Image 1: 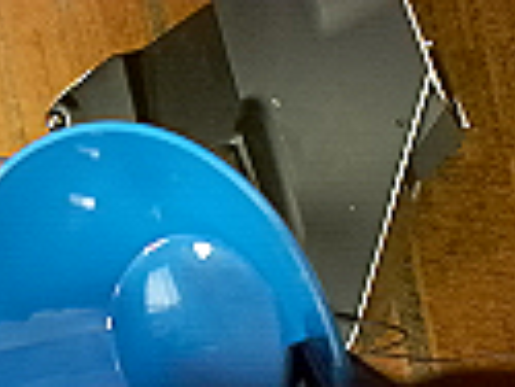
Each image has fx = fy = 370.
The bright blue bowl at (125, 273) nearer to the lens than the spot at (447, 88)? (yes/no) yes
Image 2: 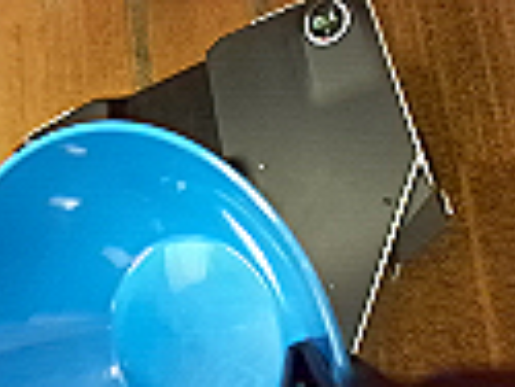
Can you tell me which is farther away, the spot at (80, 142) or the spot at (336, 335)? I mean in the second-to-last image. the spot at (80, 142)
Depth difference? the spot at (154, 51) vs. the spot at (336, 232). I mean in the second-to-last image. 0.197m
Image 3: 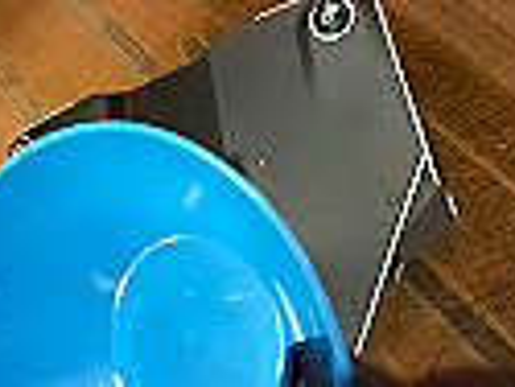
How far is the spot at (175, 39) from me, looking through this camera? 0.875m
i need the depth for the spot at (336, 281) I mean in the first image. 0.435m
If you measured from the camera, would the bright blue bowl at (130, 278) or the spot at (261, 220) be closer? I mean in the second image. the spot at (261, 220)
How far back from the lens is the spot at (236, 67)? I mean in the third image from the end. 0.500m
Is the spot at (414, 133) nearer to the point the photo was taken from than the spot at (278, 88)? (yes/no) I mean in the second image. yes
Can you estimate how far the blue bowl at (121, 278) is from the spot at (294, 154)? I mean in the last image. 0.292m
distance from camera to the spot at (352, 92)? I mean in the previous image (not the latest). 0.431m
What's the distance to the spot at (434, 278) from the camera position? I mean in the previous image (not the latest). 0.634m
